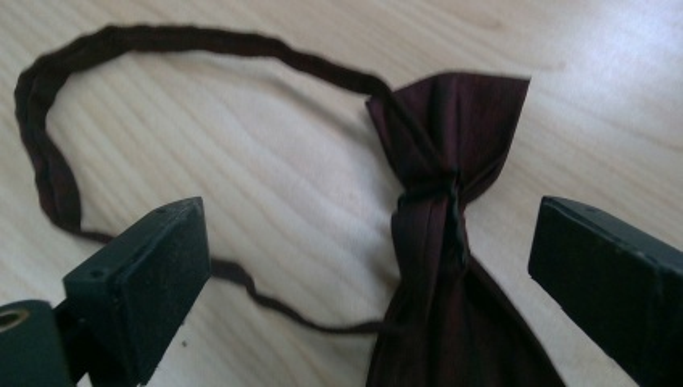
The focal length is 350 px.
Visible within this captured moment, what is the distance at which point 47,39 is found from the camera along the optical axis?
155mm

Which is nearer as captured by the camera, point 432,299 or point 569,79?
point 432,299

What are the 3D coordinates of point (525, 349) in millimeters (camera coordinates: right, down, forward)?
(61, 52, 115)

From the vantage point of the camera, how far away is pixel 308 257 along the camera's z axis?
12.7 cm

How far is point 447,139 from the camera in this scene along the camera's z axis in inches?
4.18

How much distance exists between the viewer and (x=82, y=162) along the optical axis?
138 mm

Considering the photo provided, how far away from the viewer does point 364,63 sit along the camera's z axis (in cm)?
15.2

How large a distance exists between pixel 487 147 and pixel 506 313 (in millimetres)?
54

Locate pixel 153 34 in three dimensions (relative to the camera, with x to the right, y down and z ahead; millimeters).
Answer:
(-81, -69, 151)

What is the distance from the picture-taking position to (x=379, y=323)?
11.8cm

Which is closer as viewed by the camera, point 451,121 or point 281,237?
point 451,121

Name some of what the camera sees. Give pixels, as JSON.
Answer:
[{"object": "bow tie", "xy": [443, 200]}]

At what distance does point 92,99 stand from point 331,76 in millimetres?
101

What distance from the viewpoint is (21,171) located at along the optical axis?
0.136 metres

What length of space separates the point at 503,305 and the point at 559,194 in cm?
5.3

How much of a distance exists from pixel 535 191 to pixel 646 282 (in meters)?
0.078

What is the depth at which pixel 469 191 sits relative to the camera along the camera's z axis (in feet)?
0.420

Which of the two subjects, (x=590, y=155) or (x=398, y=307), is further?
(x=590, y=155)
